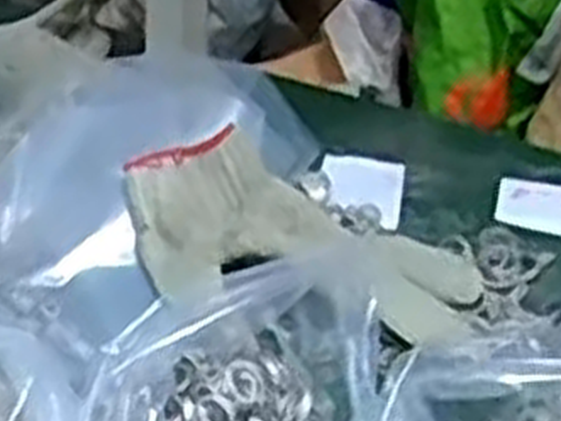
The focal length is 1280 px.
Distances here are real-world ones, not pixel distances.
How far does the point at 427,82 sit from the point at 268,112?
1036 millimetres

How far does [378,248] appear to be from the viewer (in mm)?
706

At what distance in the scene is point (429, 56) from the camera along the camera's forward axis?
175.7 cm

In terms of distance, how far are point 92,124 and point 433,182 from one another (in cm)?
22.3

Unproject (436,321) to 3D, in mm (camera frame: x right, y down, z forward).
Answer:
(79, 57, 668)

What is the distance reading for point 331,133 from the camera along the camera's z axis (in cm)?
85.3

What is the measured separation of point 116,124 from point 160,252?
3.75 inches

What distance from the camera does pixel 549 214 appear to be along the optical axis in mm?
802

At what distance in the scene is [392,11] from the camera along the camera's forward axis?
6.100ft

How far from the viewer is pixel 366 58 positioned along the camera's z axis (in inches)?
69.19

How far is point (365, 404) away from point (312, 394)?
3.5 centimetres

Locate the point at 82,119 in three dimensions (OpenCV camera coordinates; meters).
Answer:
(-0.115, -0.053, 0.738)

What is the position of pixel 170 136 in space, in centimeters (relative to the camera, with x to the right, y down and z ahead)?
(-6.4, -4.3, 74.3)

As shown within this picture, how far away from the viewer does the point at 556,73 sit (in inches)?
68.66

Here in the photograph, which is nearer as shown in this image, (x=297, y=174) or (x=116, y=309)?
(x=116, y=309)

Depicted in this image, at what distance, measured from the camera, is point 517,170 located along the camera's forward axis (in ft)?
2.711

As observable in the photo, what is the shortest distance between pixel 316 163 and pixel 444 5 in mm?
969

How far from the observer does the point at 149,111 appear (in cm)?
75.0

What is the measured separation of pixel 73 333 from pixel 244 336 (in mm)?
117
